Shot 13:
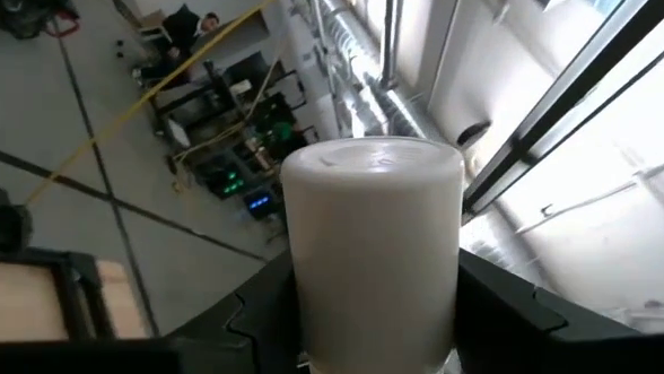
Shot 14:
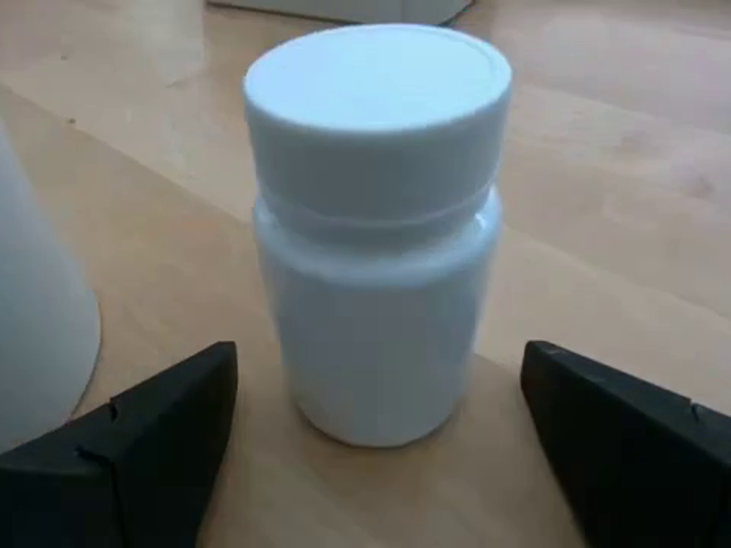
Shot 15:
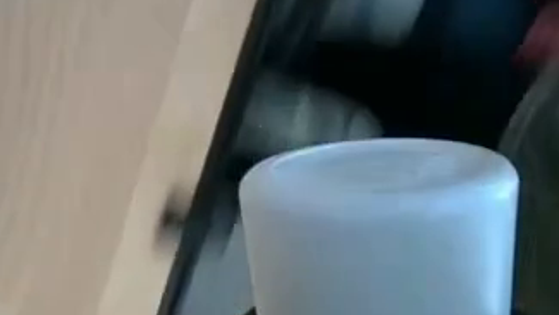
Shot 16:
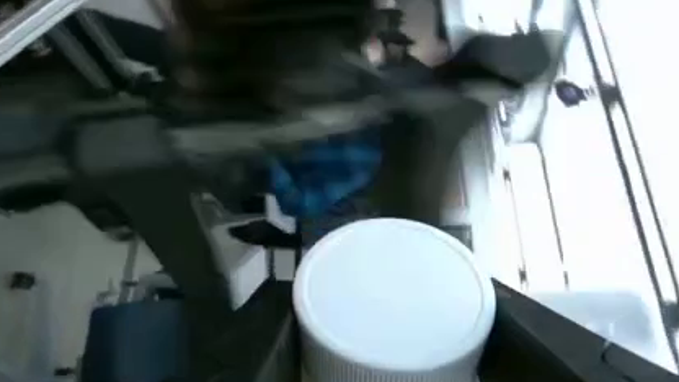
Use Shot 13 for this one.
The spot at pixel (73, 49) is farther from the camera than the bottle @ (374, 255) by 3.10 meters.
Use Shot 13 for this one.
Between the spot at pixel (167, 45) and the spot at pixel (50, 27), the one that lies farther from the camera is the spot at pixel (167, 45).
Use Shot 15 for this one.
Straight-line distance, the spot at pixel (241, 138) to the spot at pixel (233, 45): 0.06 meters.
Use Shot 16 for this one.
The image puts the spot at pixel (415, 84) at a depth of 0.16 meters.
